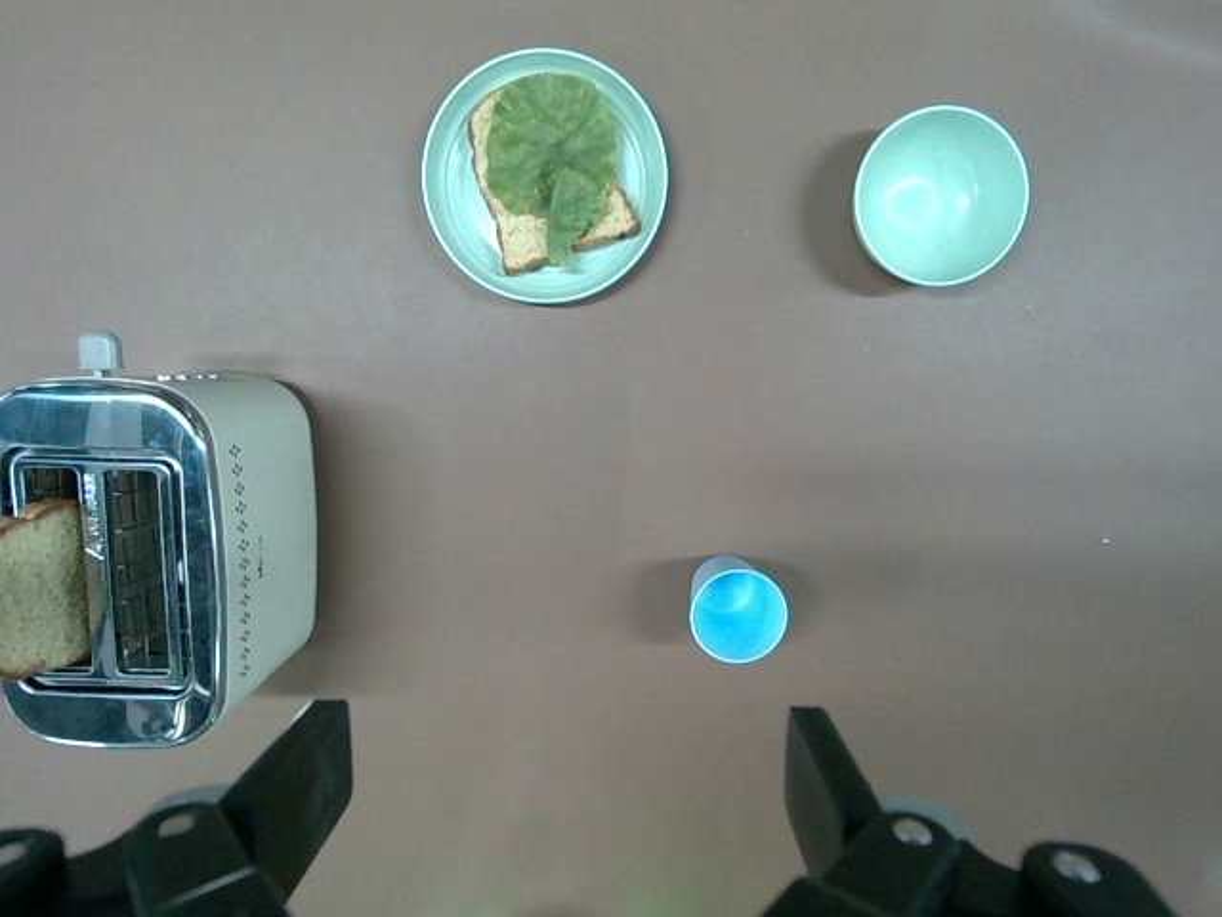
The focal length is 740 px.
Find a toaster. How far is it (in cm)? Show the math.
Position in the image: (184, 467)
Opposite edges: (158, 375), (158, 746)
Size in the image = 746 - 375 = 371 px
Actual size ~ 25.7 cm
Distance from the camera = focal length * actual size / size in the image = 740 * 25.7 / 371 = 51.3 cm
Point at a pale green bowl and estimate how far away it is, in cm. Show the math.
Position in the image: (944, 191)
Opposite edges: (941, 106), (941, 285)
Size in the image = 285 - 106 = 179 px
Actual size ~ 13.6 cm
Distance from the camera = focal length * actual size / size in the image = 740 * 13.6 / 179 = 56.2 cm
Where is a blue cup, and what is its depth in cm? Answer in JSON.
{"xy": [739, 612], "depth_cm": 63.7}
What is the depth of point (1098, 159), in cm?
61.9
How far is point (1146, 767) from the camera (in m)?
0.690
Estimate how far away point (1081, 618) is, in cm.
67.1
